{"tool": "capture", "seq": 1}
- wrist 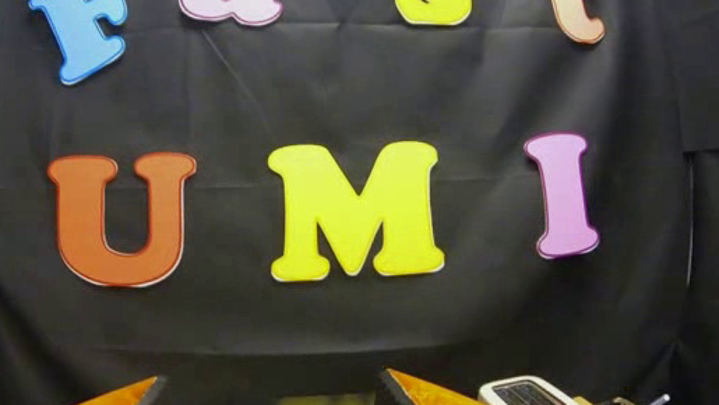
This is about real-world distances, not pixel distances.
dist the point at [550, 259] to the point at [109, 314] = 0.956 m
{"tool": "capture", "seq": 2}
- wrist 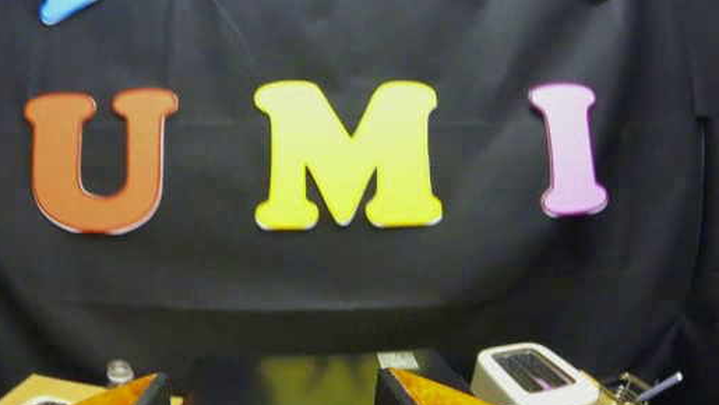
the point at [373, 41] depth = 0.821 m
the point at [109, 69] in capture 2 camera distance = 0.721 m
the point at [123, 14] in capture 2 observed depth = 0.713 m
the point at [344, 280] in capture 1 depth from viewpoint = 0.885 m
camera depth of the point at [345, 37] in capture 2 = 0.810 m
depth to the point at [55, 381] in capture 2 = 0.646 m
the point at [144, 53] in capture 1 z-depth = 0.821 m
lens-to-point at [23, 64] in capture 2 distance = 0.670 m
